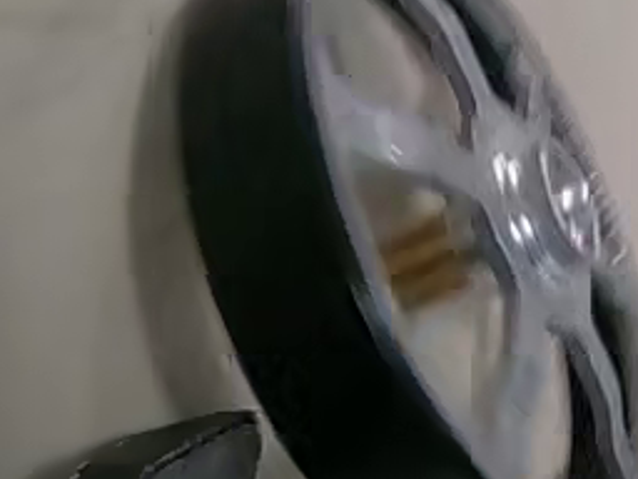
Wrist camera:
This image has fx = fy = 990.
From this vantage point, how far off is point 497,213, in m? That's 0.117 m.
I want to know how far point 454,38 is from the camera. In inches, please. About 4.8 in.
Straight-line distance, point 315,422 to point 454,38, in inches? About 2.1 in, straight-line.
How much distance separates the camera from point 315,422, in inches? It's about 3.6 in away.
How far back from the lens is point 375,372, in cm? About 8.9 cm.
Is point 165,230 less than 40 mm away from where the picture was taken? nope
